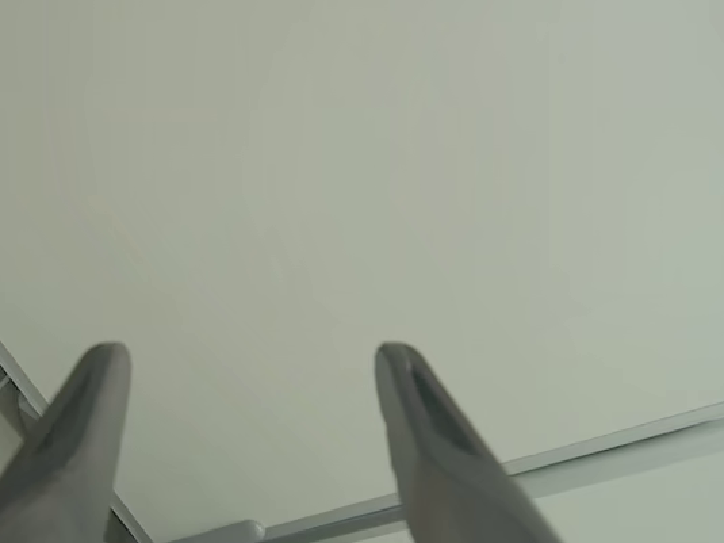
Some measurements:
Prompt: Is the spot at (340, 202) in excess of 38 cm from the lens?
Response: yes

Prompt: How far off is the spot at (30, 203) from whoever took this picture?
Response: The image puts the spot at (30, 203) at a depth of 66.0 cm.

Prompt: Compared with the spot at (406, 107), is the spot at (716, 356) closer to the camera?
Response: no

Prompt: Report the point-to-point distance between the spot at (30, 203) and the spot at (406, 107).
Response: The 3D distance between the spot at (30, 203) and the spot at (406, 107) comes to 39.7 cm.

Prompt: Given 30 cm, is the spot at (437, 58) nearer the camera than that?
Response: no

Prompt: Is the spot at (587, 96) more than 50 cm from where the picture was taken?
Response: yes

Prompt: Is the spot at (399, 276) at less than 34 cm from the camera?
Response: no

